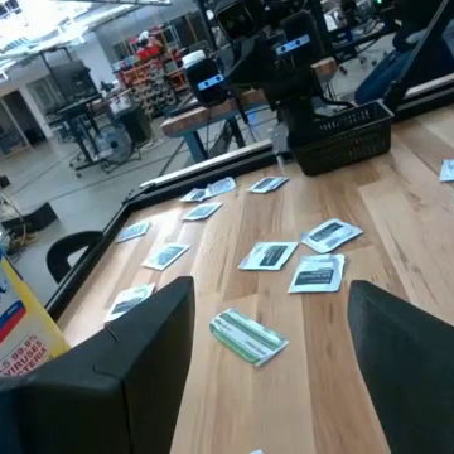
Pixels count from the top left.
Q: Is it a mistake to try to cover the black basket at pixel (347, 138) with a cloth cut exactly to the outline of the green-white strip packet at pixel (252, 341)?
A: Yes.
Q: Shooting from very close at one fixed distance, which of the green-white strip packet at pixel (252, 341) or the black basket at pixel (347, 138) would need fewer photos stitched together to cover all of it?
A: The green-white strip packet.
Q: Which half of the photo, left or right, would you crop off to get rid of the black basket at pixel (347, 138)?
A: Right.
